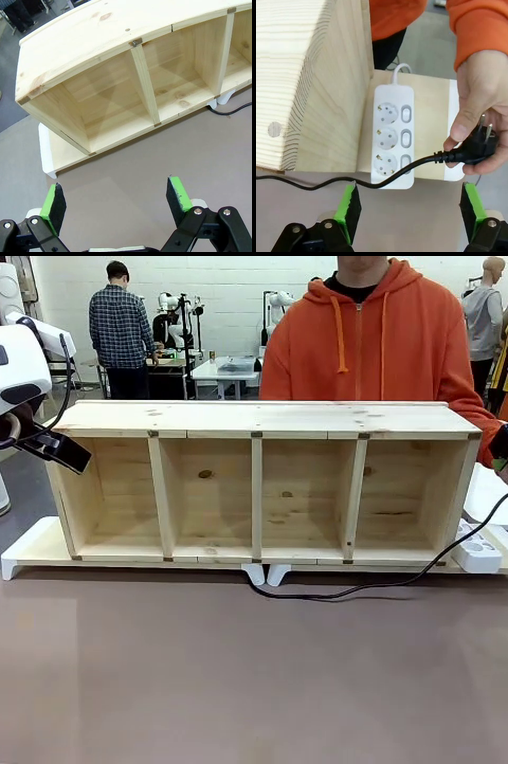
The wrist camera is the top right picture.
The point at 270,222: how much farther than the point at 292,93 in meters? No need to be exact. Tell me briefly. 0.30 m, approximately.
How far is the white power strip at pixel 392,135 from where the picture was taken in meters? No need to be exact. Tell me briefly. The depth is 0.35 m.
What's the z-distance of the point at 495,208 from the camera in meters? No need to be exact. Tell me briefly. The camera is 1.24 m from the point at 495,208.
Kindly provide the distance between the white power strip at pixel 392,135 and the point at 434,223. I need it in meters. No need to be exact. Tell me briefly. Just about 0.21 m.
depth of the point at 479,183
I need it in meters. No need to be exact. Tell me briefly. Somewhere near 1.28 m.
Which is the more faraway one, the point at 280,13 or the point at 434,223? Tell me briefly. That would be the point at 434,223.
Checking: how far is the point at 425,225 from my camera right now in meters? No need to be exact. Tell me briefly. Close to 0.40 m.
